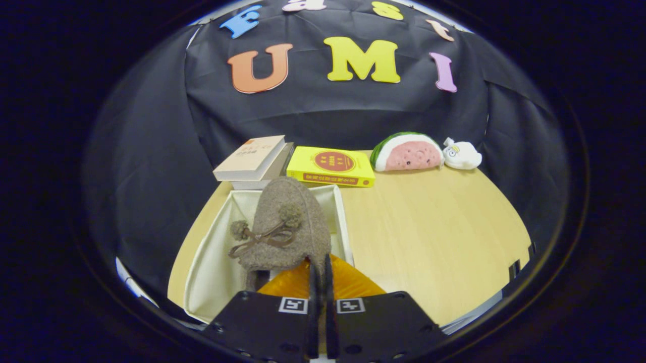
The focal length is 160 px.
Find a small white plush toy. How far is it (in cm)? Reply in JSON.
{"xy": [463, 158], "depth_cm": 50.2}
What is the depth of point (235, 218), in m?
0.256
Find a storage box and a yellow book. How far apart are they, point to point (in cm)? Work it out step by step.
Storage box: pixel (216, 273), depth: about 16.3 cm
Yellow book: pixel (324, 165), depth: about 49.5 cm
Gap in the image plane: about 27.1 cm
Depth gap = 49.5 - 16.3 = 33.2 cm
Straight-line distance = sqrt(gap in the image plane^2 + depth gap^2) = sqrt(27.1^2 + 33.2^2) = 42.9 cm
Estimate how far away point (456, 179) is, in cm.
51.3
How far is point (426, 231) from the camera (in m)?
0.333
